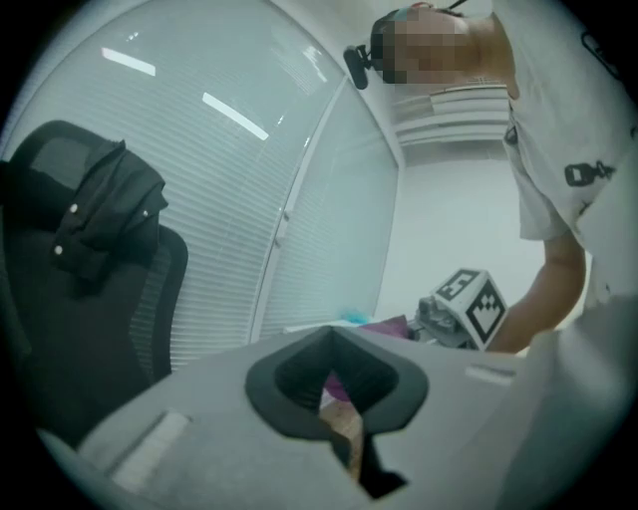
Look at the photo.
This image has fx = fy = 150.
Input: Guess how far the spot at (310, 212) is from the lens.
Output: 68.1 cm
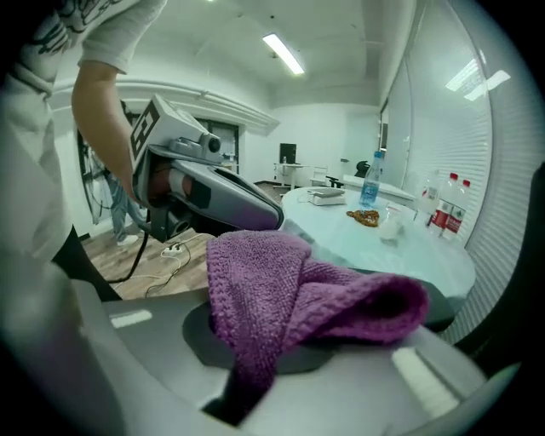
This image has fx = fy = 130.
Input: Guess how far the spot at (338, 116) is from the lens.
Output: 261.1 cm
